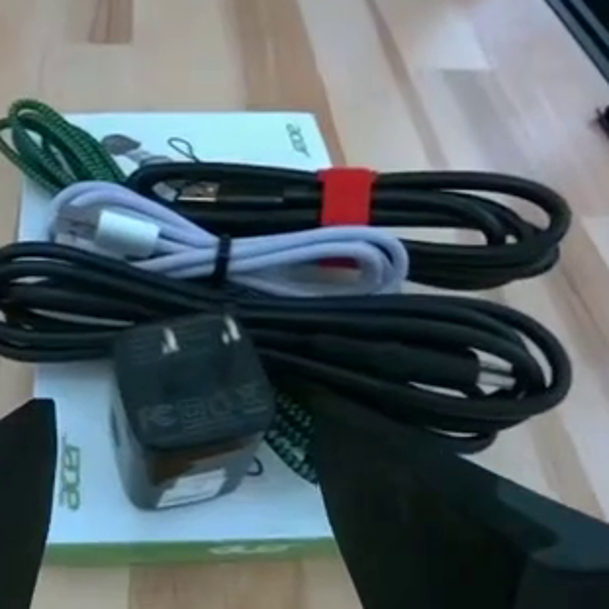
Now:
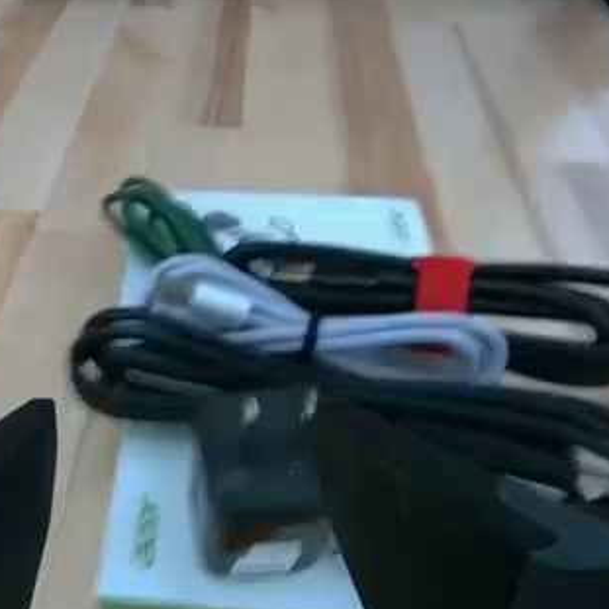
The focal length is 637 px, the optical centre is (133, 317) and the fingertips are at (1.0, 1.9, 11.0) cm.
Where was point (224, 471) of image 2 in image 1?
[147, 408]
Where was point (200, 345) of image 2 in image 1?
[110, 277]
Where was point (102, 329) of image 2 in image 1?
[4, 267]
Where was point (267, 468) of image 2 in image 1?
[191, 402]
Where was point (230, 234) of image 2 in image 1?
[130, 157]
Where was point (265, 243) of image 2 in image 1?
[167, 166]
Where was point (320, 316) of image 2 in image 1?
[229, 237]
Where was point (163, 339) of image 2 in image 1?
[70, 274]
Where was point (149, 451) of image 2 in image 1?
[63, 390]
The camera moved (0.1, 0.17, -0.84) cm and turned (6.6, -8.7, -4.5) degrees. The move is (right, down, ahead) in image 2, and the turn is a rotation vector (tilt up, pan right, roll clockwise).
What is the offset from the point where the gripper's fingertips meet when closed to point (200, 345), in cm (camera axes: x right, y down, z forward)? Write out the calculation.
Match in image 1: (110, 277)
Lens distortion: small
Corrected for the turn = (110, 277) rotated by (-6.6, 8.7, 4.5) degrees = (207, 353)
Shift in y = 353 - 345 = 8 px, too small to triangulate
Depth by eye: about 17.6 cm
Right of the camera = (x - centre x) * depth / focal length = (200 - 133) * 17.6 / 637 = 1.9 cm
Down from the camera = (y - centre y) * depth / focal length = (345 - 317) * 17.6 / 637 = 0.8 cm
From the fingertips = (right, down, depth) - fingertips = (1.9, 0.8, 17.6) - (1.0, 1.9, 11.0) = (0.9, -1.1, 6.6) cm
Between the fingers? no
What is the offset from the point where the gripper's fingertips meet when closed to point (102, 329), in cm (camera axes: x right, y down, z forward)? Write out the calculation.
Match in image 1: (4, 267)
Lens distortion: small
Corrected for the turn = (4, 267) rotated by (-6.6, 8.7, 4.5) degrees = (104, 335)
Shift in y = 335 - 329 = 6 px, too small to triangulate
Depth by eye: about 18.3 cm
Right of the camera = (x - centre x) * depth / focal length = (102 - 133) * 18.3 / 637 = -0.9 cm
Down from the camera = (y - centre y) * depth / focal length = (329 - 317) * 18.3 / 637 = 0.3 cm
From the fingertips = (right, down, depth) - fingertips = (-0.9, 0.3, 18.3) - (1.0, 1.9, 11.0) = (-1.9, -1.6, 7.3) cm
Between the fingers? no
